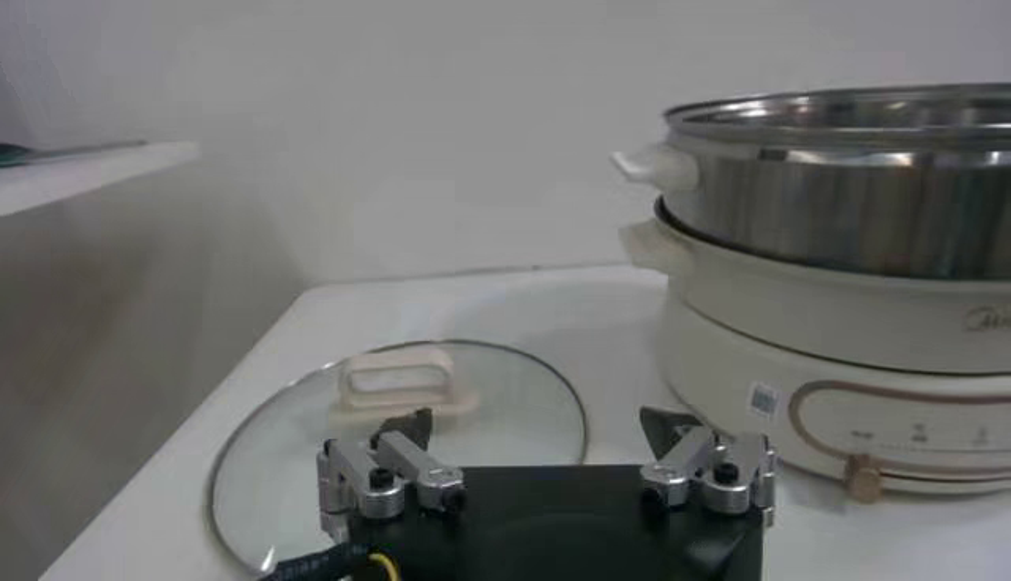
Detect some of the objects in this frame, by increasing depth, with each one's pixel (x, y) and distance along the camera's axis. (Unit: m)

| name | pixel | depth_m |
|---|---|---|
| stainless steel steamer pot | [905, 182] | 0.244 |
| white electric cooker | [872, 384] | 0.288 |
| white wall shelf | [22, 188] | 0.365 |
| glass pot lid | [506, 406] | 0.432 |

